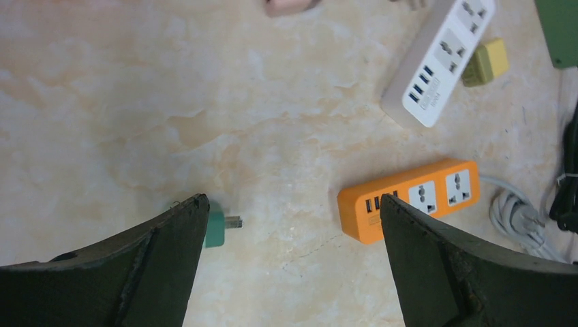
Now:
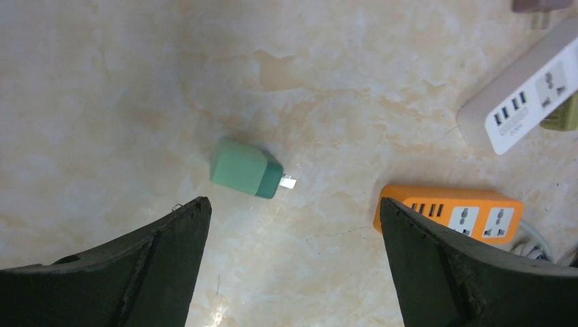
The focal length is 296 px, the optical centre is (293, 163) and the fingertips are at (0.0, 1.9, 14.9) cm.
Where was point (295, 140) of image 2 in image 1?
[235, 182]
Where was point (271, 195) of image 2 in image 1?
[221, 241]
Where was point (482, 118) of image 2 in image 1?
[399, 102]
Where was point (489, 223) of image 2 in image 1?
[449, 191]
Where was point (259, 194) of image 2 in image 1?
[209, 245]
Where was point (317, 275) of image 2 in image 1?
[307, 297]
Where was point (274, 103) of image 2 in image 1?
[202, 156]
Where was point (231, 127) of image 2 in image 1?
[170, 192]
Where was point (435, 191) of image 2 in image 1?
[388, 180]
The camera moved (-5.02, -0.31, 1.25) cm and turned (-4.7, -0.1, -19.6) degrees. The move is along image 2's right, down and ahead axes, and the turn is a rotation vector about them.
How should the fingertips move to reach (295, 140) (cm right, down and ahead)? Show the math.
In image 1: (235, 182)
Lens distortion: small
Corrected for the turn = (235, 182) rotated by (4.7, 0.1, 19.6) degrees = (237, 138)
Disparity in x = 237 - 295 = -58 px
Pixels from centre = 237 - 293 = -56 px
Depth = (focal length * move right - pixels from centre * move ahead) / disparity = (296 * (-5.02) - (-56) * 1.25) / (-58) = (-1485.92 - (-70)) / (-58) = -1415.92 / (-58) = 24.4 cm
Right of the camera = (x - centre x) * depth / focal length = (295 - 293) * 24.4 / 296 = 0.2 cm
Down from the camera = (y - centre y) * depth / focal length = (140 - 163) * 24.4 / 296 = -1.9 cm
From the fingertips = (right, down, depth) - fingertips = (0.2, -1.9, 24.4) - (0.0, 1.9, 14.9) = (0.2, -3.8, 9.5) cm
Between the fingers? no
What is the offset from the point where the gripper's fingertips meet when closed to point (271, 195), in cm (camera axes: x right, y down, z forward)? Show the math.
In image 1: (221, 241)
Lens distortion: small
Corrected for the turn = (221, 241) rotated by (4.7, 0.1, 19.6) degrees = (205, 188)
Disparity in x = 205 - 271 = -66 px
Pixels from centre = 205 - 293 = -88 px
Depth = (focal length * move right - pixels from centre * move ahead) / disparity = (296 * (-5.02) - (-88) * 1.25) / (-66) = (-1485.92 - (-110)) / (-66) = -1375.92 / (-66) = 20.8 cm
Right of the camera = (x - centre x) * depth / focal length = (271 - 293) * 20.8 / 296 = -1.5 cm
Down from the camera = (y - centre y) * depth / focal length = (195 - 163) * 20.8 / 296 = 2.2 cm
From the fingertips = (right, down, depth) - fingertips = (-1.5, 2.2, 20.8) - (0.0, 1.9, 14.9) = (-1.5, 0.3, 5.9) cm
Between the fingers? no
